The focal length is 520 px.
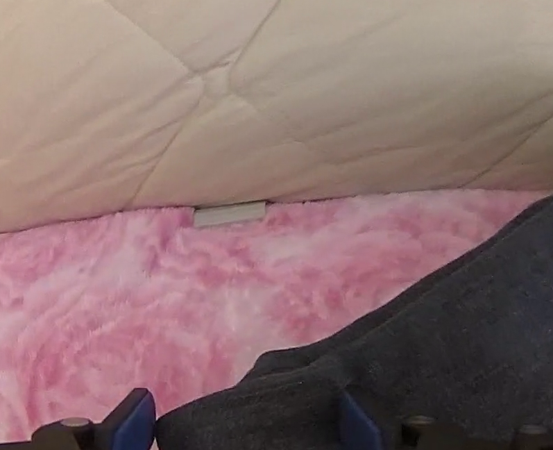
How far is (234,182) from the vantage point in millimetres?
307

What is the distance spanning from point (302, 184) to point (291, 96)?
5.5cm

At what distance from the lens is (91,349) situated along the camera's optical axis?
295 mm

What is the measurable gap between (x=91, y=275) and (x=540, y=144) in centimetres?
29.6

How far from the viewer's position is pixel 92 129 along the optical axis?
29.3cm

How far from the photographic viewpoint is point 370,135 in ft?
0.923

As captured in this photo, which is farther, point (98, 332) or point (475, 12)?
point (98, 332)

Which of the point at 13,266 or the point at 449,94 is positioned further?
the point at 13,266

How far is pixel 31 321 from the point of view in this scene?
1.017 feet

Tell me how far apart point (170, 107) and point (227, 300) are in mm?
120

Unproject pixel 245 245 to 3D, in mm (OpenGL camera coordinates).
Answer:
(-20, -13, -331)

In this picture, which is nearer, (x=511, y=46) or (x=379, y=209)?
(x=511, y=46)

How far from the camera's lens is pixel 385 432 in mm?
98

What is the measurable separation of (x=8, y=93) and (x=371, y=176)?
226 millimetres

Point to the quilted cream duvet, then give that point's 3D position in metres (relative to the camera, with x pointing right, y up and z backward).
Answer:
(189,26), at (-0.045, 0.106, -0.258)

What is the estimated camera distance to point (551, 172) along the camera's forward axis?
0.922 ft

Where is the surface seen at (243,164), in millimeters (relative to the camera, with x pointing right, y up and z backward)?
(-19, 35, -299)

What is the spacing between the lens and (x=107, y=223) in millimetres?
335
